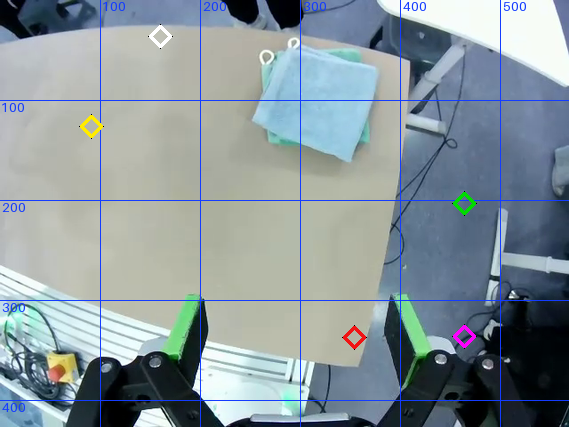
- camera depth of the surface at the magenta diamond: 1.419 meters
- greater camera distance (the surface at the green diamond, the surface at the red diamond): the surface at the green diamond
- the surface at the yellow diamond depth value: 0.564 meters
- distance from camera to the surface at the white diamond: 0.571 meters
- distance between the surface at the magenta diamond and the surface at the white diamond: 1.771 meters
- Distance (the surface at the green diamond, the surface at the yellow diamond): 1.568 meters
